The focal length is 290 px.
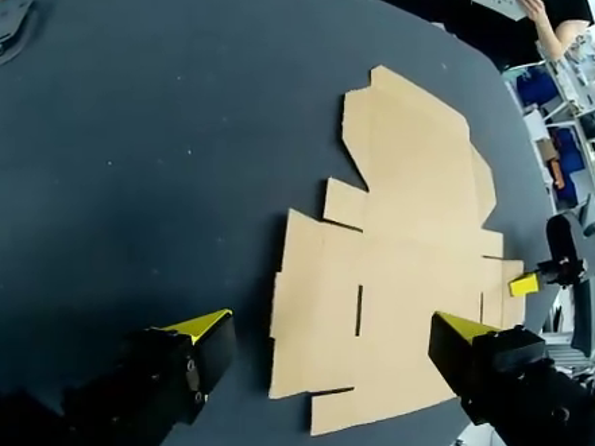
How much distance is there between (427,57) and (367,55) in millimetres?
158

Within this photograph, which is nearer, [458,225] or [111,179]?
[111,179]

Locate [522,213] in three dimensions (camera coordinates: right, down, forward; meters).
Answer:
(0.424, -0.015, 0.418)

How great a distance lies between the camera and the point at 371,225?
0.249m

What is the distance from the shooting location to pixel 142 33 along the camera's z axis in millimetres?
192

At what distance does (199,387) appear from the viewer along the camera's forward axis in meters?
0.081

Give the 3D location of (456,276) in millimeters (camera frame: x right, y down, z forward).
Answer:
(182, 64, 288)

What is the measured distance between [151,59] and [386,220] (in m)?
0.261

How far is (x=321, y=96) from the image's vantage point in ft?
0.854

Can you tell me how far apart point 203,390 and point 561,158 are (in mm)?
4611

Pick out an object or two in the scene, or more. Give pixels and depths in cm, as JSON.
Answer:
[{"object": "box", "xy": [400, 263], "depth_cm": 25.5}]

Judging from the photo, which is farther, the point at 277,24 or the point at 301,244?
the point at 277,24

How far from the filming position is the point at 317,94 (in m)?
0.258

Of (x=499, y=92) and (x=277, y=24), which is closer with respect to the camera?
(x=277, y=24)

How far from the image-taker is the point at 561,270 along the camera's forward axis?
27.2cm

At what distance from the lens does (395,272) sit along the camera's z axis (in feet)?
0.824

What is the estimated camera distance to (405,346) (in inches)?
9.38

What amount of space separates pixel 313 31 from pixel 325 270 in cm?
26.7
